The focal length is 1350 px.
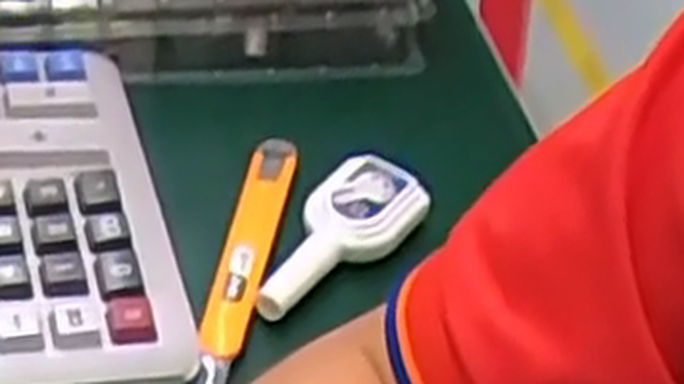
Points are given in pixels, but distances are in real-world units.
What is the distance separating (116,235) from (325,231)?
0.271 ft

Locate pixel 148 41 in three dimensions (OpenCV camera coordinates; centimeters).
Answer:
(-8.5, -6.7, 59.6)

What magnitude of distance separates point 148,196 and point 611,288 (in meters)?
0.236

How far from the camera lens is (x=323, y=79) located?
629mm

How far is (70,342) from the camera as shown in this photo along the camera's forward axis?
0.462m

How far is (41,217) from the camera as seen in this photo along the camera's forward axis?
49.8 cm

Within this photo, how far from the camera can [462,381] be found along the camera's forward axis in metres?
0.358

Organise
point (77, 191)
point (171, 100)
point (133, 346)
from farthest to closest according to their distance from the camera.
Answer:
point (171, 100)
point (77, 191)
point (133, 346)

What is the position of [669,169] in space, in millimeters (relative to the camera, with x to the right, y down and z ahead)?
(77, -5, 326)

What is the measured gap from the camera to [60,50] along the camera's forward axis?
581mm

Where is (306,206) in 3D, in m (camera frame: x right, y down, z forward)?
(-0.014, 0.006, 0.538)

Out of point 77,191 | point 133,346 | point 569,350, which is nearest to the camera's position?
point 569,350

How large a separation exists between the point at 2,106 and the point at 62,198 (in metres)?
0.059

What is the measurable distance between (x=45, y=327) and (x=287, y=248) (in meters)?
0.107

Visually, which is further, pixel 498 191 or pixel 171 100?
pixel 171 100

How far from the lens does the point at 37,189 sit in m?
0.510

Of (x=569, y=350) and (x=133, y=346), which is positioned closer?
(x=569, y=350)

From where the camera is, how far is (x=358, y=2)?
0.605m

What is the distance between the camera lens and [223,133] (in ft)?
2.076

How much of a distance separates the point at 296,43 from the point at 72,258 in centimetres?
17.5

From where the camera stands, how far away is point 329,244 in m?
0.522

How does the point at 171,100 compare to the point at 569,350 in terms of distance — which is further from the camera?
the point at 171,100

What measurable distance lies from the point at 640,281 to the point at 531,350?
32 millimetres
